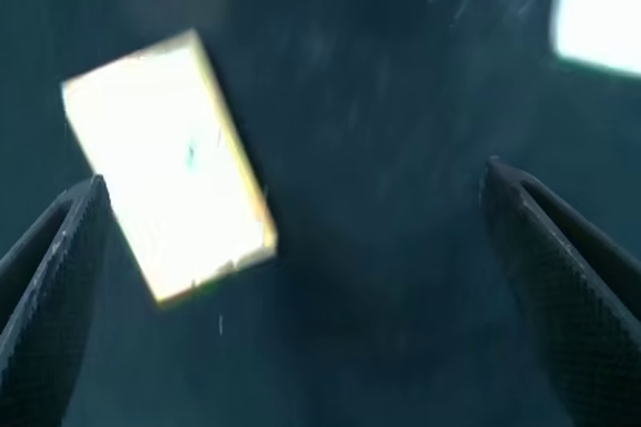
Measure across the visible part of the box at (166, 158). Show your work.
True size ≈ 11.1 cm
Edges: (125, 58), (216, 278)
Apparent size = √((216 − 125)² + (278 − 58)²) = 238 px
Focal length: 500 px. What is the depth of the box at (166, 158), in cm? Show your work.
Distance from the camera = focal length × true size ÷ apparent size = 500 × 11.1 ÷ 238 = 23.3 cm
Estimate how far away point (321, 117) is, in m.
0.231
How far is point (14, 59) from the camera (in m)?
0.222
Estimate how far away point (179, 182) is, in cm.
23.1
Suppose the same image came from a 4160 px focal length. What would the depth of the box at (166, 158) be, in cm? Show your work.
Distance from the camera = focal length × true size ÷ apparent size = 4160 × 11.1 ÷ 238 = 194.0 cm
